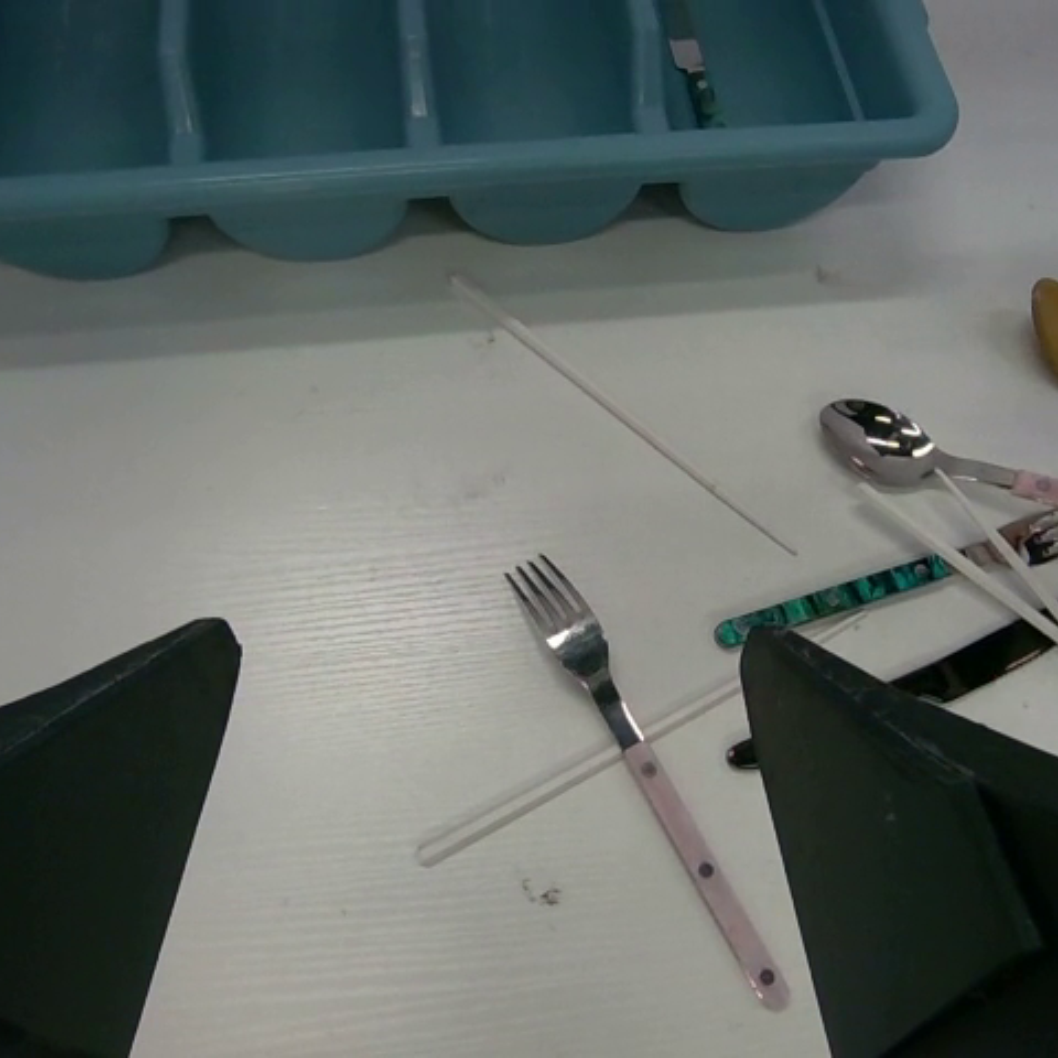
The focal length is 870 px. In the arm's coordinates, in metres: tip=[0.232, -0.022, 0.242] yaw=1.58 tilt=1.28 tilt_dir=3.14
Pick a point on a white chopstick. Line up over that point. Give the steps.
White chopstick: pixel (554, 781)
Spot straight below the gripper: (487, 796)
Offset right in the image ≈ 0.029 m
Offset up in the image ≈ 0.006 m
Image right, in the arm's axes = (cos(yaw), sin(yaw)) = (cos(1.58), sin(1.58)) = (-0.009, 1.000)
Image up, in the arm's axes = (-sin(yaw), cos(yaw)) = (-1.000, -0.009)
Move = offset right * image right + offset up * image up = 0.029 * (-0.009, 1.000) + 0.006 * (-1.000, -0.009) = (-0.006, 0.029) m
Goal = tip + move = (0.232, -0.022) + (-0.006, 0.029) = (0.226, 0.007) m
Length of the move = sqrt((-0.006)^2 + 0.029^2) = 0.030 m
Lined up before the move (within 0.02 m)? 0.030 >= 0.02, so no
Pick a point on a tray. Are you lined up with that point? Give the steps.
Tray: pixel (378, 188)
Spot straight below the gripper: (487, 796)
Offset right in the image ≈ -0.054 m
Offset up in the image ≈ 0.255 m
Image right, in the arm's axes = (cos(yaw), sin(yaw)) = (cos(1.58), sin(1.58)) = (-0.009, 1.000)
Image up, in the arm's axes = (-sin(yaw), cos(yaw)) = (-1.000, -0.009)
Move = offset right * image right + offset up * image up = -0.054 * (-0.009, 1.000) + 0.255 * (-1.000, -0.009) = (-0.255, -0.056) m
Goal = tip + move = (0.232, -0.022) + (-0.255, -0.056) = (-0.023, -0.078) m
Length of the move = sqrt((-0.255)^2 + (-0.056)^2) = 0.261 m
Lined up (within 0.02 m)? 0.261 >= 0.02, so no
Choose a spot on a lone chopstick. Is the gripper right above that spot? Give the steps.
Lone chopstick: pixel (618, 415)
Spot straight below the gripper: (487, 796)
Offset right in the image ≈ 0.064 m
Offset up in the image ≈ 0.187 m
Image right, in the arm's axes = (cos(yaw), sin(yaw)) = (cos(1.58), sin(1.58)) = (-0.009, 1.000)
Image up, in the arm's axes = (-sin(yaw), cos(yaw)) = (-1.000, -0.009)
Move = offset right * image right + offset up * image up = 0.064 * (-0.009, 1.000) + 0.187 * (-1.000, -0.009) = (-0.188, 0.062) m
Goal = tip + move = (0.232, -0.022) + (-0.188, 0.062) = (0.044, 0.040) m
Length of the move = sqrt((-0.188)^2 + 0.062^2) = 0.198 m
Lined up (within 0.02 m)? 0.198 >= 0.02, so no
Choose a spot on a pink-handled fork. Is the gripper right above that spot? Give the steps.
Pink-handled fork: pixel (640, 763)
Spot straight below the gripper: (487, 796)
Offset right in the image ≈ 0.066 m
Offset up in the image ≈ 0.013 m
Image right, in the arm's axes = (cos(yaw), sin(yaw)) = (cos(1.58), sin(1.58)) = (-0.009, 1.000)
Image up, in the arm's axes = (-sin(yaw), cos(yaw)) = (-1.000, -0.009)
Move = offset right * image right + offset up * image up = 0.066 * (-0.009, 1.000) + 0.013 * (-1.000, -0.009) = (-0.014, 0.066) m
Goal = tip + move = (0.232, -0.022) + (-0.014, 0.066) = (0.218, 0.044) m
Length of the move = sqrt((-0.014)^2 + 0.066^2) = 0.067 m
Lined up (within 0.02 m)? 0.067 >= 0.02, so no
